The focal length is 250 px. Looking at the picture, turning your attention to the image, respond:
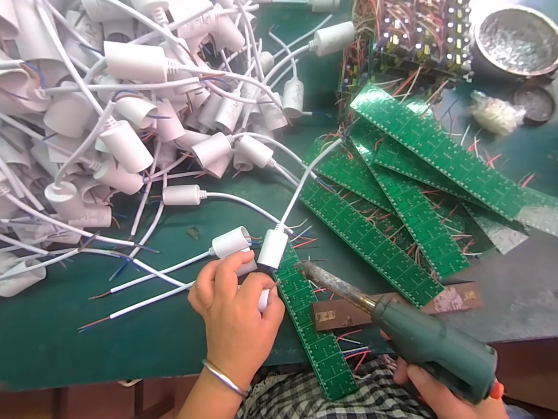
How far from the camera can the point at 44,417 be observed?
1.736ft

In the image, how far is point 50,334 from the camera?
0.309 metres

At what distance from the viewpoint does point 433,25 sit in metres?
0.262

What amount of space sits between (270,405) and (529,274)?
0.382 m

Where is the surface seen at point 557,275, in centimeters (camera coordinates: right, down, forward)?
(36.9, 8.7, 32.8)

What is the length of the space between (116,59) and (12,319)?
1.140 feet

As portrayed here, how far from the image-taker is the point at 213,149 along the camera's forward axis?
0.306 meters

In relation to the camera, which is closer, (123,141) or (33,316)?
(123,141)

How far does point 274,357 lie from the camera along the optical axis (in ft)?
1.004

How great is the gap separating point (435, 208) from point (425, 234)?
0.133 ft

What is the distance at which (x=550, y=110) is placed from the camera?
37.7 cm

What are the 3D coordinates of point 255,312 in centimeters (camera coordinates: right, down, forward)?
(-2.5, 10.9, 26.4)

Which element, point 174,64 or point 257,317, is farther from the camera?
point 257,317

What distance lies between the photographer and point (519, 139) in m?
0.376

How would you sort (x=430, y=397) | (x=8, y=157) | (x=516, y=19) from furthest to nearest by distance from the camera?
(x=516, y=19)
(x=8, y=157)
(x=430, y=397)

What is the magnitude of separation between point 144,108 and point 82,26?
8.8 centimetres

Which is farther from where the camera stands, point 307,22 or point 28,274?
point 307,22

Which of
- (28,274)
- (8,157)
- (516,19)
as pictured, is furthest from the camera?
(516,19)

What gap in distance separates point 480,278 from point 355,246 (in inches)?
6.89

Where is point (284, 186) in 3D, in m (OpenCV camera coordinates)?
(0.008, -0.033, 0.361)

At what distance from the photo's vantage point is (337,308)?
0.960 feet

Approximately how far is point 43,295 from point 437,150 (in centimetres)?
50.7

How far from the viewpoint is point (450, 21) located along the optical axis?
0.876 ft
